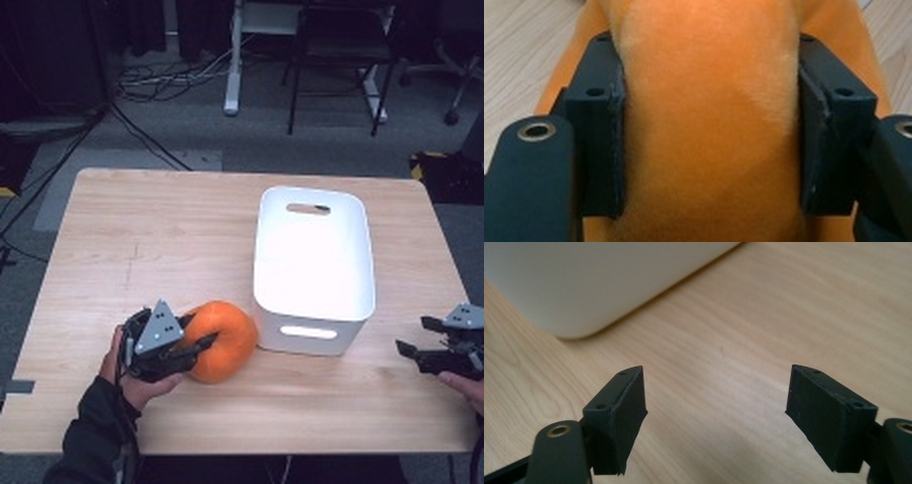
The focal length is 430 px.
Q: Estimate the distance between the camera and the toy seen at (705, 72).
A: Roughly 84 millimetres.
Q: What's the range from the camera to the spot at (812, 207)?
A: Roughly 90 millimetres.
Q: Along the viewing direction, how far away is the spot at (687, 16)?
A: Roughly 84 millimetres.
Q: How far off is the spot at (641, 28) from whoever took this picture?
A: Roughly 87 millimetres.
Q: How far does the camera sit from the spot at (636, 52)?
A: Roughly 87 millimetres.
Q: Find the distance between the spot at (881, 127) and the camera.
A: Roughly 79 millimetres.
